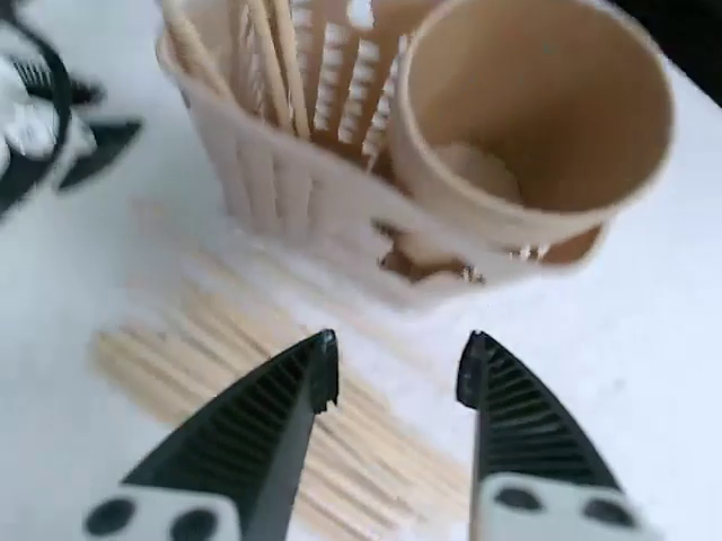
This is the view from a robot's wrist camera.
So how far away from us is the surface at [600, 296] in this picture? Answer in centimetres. 32.9
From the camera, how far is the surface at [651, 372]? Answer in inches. 12.7
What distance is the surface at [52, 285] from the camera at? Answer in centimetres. 27.3
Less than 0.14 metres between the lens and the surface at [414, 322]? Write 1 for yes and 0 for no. 0
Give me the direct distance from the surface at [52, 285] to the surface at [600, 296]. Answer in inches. 12.7
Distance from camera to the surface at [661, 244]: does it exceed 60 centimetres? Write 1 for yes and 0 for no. 0
